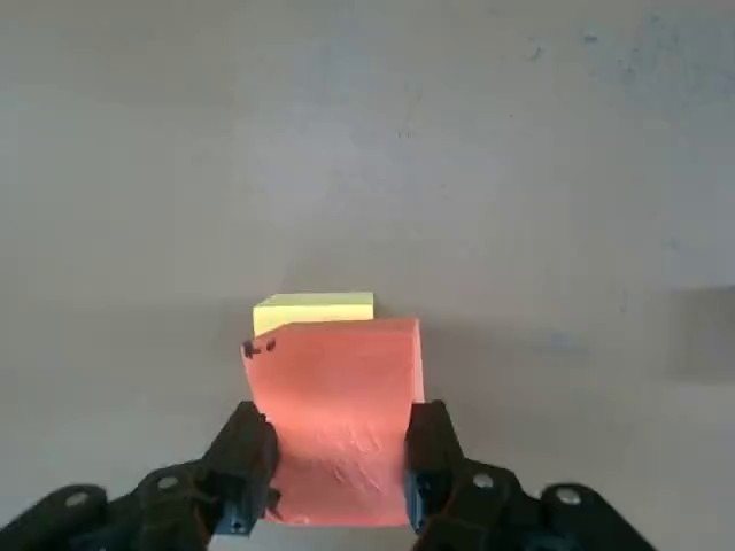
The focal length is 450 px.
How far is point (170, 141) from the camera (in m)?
0.272
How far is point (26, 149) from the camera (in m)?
0.272
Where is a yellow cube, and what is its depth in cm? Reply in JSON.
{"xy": [314, 304], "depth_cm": 23.1}
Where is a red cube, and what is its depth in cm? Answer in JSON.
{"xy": [333, 395], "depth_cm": 12.1}
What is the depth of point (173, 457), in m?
0.291
